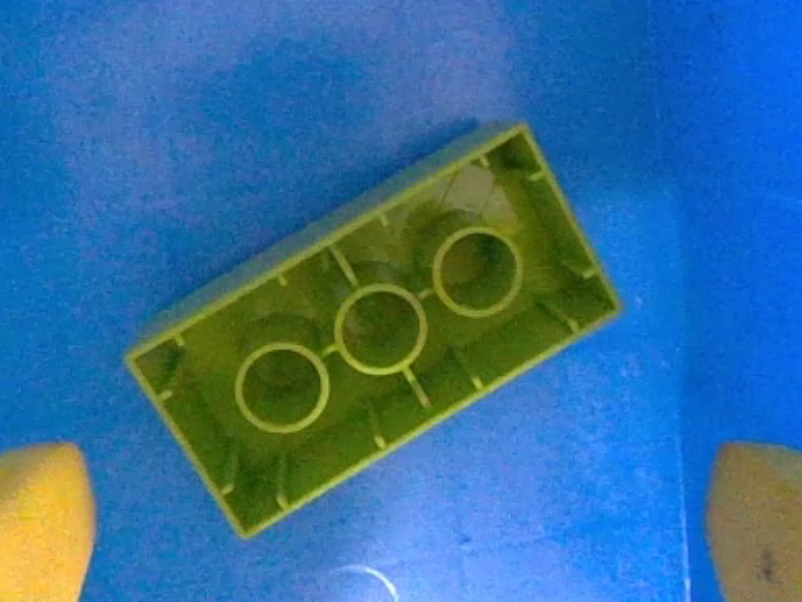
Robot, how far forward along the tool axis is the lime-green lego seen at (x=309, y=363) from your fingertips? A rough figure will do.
3 centimeters
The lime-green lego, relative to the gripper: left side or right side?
Left
